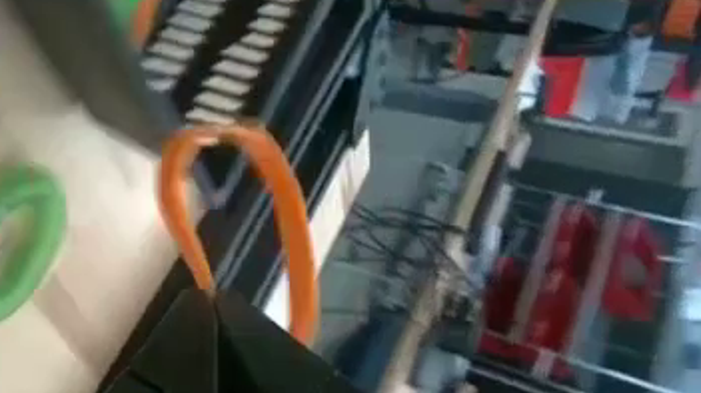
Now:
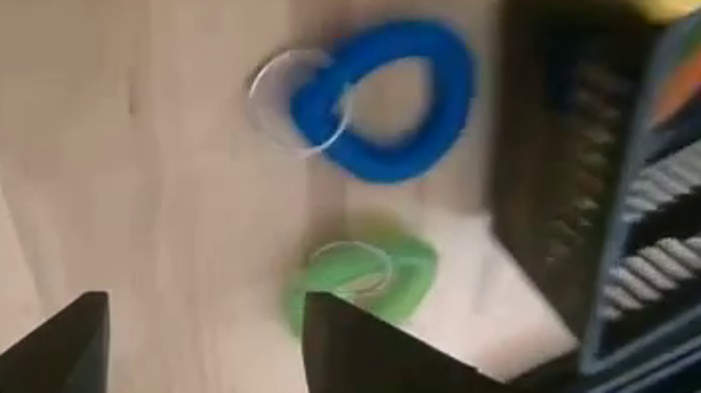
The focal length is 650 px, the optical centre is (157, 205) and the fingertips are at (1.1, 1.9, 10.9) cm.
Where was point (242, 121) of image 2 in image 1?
out of view
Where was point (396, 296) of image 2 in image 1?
[41, 227]
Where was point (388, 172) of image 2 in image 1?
out of view
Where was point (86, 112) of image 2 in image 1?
out of view
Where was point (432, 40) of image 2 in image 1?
out of view
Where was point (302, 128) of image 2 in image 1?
out of view
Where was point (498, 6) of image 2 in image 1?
out of view
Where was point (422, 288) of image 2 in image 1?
[60, 207]
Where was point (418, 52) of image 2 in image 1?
out of view
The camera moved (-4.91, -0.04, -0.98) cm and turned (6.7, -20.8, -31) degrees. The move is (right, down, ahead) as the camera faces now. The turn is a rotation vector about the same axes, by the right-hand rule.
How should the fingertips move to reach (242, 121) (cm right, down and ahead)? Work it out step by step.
In image 1: out of view, so can't triangulate
Depth by eye: about 16.3 cm
Right of the camera = (x - centre x) * depth / focal length = (242 - 157) * 16.3 / 650 = 2.1 cm
Down from the camera = (y - centre y) * depth / focal length = (121 - 205) * 16.3 / 650 = -2.1 cm
From the fingertips = (right, down, depth) - fingertips = (2.1, -2.1, 16.3) - (1.1, 1.9, 10.9) = (1.0, -4.0, 5.4) cm
Between the fingers? no
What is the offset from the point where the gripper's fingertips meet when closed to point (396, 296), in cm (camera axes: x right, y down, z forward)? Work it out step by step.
In image 1: (41, 227)
Lens distortion: small
Without the rotation = (41, 227) rotated by (-6.7, 20.8, 31) degrees = (253, 300)
Shift in x = 253 - 396 = -143 px
Pixels from centre = 253 - 157 = 96 px
Depth = (focal length * move right - pixels from centre * move ahead) / shift = (650 * (-4.91) - 96 * (-0.98)) / (-143) = (-3191.5 - (-94.08)) / (-143) = -3097.42 / (-143) = 21.7 cm
Right of the camera = (x - centre x) * depth / focal length = (396 - 157) * 21.7 / 650 = 8.0 cm
Down from the camera = (y - centre y) * depth / focal length = (296 - 205) * 21.7 / 650 = 3.0 cm
From the fingertips = (right, down, depth) - fingertips = (8.0, 3.0, 21.7) - (1.1, 1.9, 10.9) = (6.9, 1.1, 10.8) cm
Between the fingers? no
